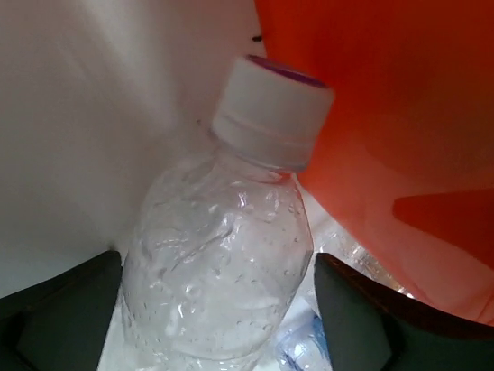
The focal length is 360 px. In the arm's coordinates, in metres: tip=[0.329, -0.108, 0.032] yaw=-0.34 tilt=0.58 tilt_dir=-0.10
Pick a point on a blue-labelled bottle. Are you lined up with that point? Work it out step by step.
Blue-labelled bottle: at (307, 366)
Where the gripper would land: (215, 259)
Offset right in the image ≈ 0.074 m
Offset up in the image ≈ -0.171 m
Image right, in the arm's axes = (cos(yaw), sin(yaw)) = (cos(-0.34), sin(-0.34)) = (0.943, -0.333)
Image up, in the arm's axes = (-sin(yaw), cos(yaw)) = (0.333, 0.943)
Move = offset right × image right + offset up × image up = 0.074 × (0.943, -0.333) + (-0.171) × (0.333, 0.943) = (0.013, -0.186) m
Goal = tip + move = (0.329, -0.108) + (0.013, -0.186) = (0.342, -0.294) m
Length of the move = √(0.013² + (-0.186)²) = 0.186 m
Lined up (within 0.02 m)? 0.186 ≥ 0.02, so no
